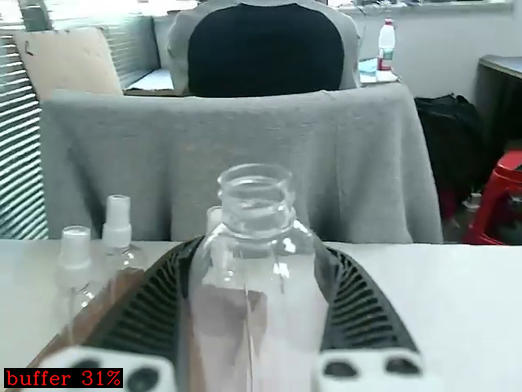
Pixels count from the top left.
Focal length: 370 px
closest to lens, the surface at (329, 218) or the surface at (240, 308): The surface at (240, 308)
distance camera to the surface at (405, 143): 50.9 centimetres
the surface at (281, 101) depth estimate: 46.1 centimetres
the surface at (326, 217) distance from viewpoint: 55.6 centimetres
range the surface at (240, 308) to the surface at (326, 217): 45.4 centimetres
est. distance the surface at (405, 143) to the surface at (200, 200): 29.7 centimetres
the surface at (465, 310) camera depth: 45.0 centimetres
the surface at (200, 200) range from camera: 51.8 centimetres
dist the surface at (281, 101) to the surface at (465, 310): 34.1 centimetres
